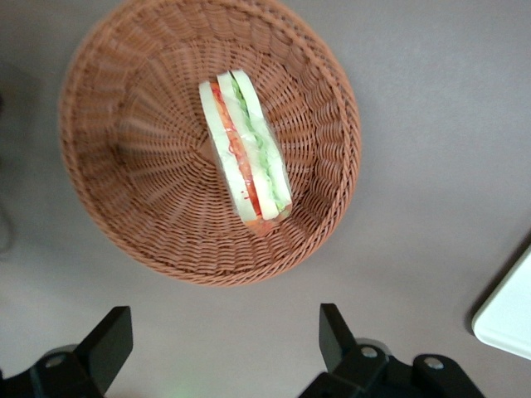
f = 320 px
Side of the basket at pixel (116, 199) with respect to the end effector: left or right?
To grasp the basket at pixel (116, 199), the jaws have to slide left.
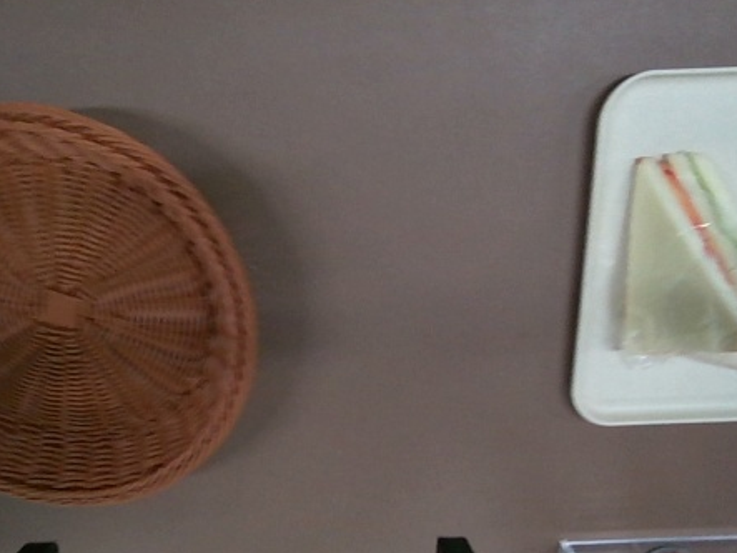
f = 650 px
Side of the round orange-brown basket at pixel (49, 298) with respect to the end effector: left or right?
To grasp the round orange-brown basket at pixel (49, 298), the jaws have to slide left.
